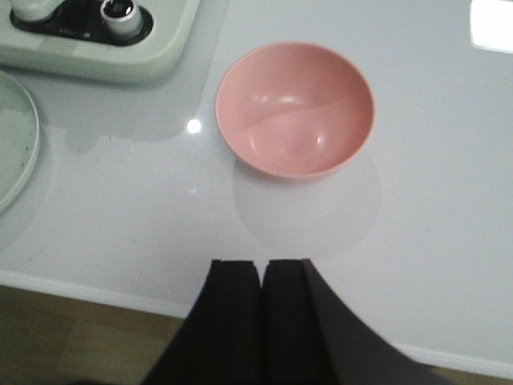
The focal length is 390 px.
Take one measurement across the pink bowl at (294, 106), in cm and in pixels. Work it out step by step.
Physical span ~ 13.5 cm
Edges: (216, 110), (373, 110)
Span in the image = 373 - 216 = 157 px
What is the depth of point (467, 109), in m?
0.41
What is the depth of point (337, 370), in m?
0.07
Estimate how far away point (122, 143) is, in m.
0.39
